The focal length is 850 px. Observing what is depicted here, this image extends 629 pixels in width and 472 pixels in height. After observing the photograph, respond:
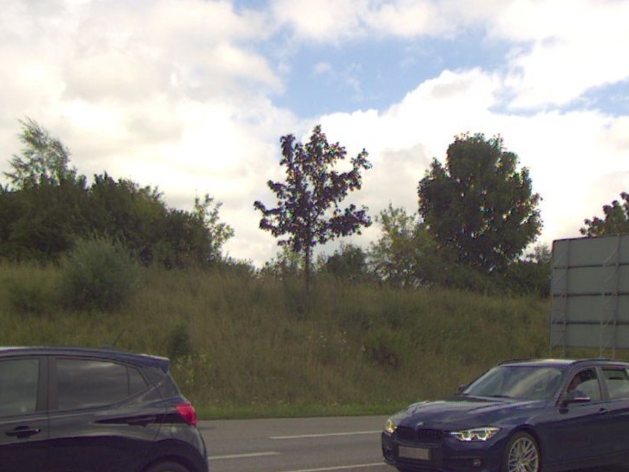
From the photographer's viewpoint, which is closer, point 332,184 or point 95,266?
point 95,266

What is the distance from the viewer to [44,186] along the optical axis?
37.4 metres

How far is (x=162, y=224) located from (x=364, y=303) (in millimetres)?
10628

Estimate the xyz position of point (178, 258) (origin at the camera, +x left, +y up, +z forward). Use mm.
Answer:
(5907, -946, 36444)

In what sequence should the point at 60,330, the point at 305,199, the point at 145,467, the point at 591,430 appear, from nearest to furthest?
the point at 145,467 → the point at 591,430 → the point at 60,330 → the point at 305,199

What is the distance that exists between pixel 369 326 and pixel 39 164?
56.4ft

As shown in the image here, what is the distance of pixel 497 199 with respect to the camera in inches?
1660

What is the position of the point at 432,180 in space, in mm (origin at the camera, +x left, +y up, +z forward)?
(-5975, 2629, 43758)

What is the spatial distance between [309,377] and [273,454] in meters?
13.9

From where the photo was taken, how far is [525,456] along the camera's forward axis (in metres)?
9.37

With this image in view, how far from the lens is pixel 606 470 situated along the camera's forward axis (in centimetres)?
1045

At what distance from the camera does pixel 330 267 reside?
39.1m

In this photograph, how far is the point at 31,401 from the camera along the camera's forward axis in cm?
615

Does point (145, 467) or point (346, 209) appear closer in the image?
point (145, 467)

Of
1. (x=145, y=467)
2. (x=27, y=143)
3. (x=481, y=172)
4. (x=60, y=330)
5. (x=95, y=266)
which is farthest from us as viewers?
(x=481, y=172)

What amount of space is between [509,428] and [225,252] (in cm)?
2788

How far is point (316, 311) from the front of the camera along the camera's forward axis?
29.9 metres

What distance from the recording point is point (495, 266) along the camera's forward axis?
144 feet

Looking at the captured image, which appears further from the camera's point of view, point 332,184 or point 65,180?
point 65,180

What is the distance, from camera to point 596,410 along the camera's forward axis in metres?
10.2

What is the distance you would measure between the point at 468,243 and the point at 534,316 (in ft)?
26.6

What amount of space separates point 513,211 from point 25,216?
23.5 metres

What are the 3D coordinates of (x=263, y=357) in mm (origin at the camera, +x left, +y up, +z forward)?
(1551, -3521, 25403)
